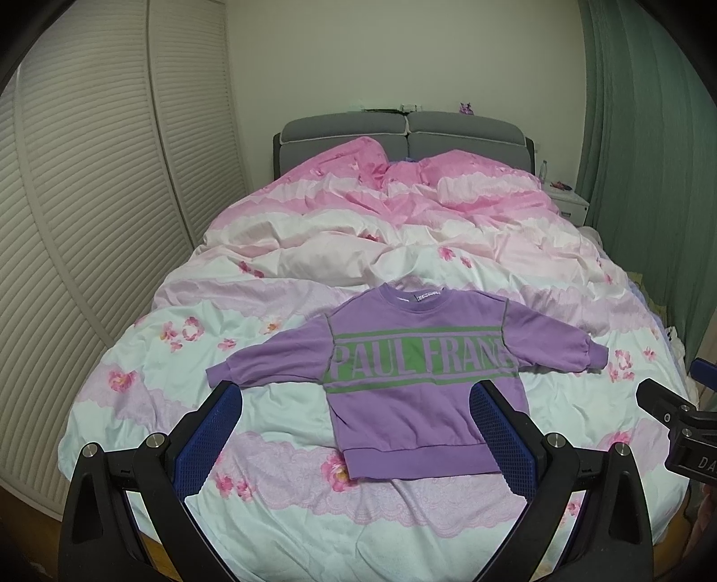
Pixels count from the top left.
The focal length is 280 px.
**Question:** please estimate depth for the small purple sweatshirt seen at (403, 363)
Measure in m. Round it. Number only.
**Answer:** 0.47

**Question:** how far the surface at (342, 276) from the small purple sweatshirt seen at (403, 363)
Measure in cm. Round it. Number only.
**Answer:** 26

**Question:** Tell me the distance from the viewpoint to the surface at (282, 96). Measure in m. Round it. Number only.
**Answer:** 1.63

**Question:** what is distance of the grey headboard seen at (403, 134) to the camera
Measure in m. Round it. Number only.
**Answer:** 1.55

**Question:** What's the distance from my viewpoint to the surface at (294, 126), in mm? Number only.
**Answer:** 1614

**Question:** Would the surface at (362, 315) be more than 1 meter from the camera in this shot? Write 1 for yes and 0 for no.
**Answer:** 0

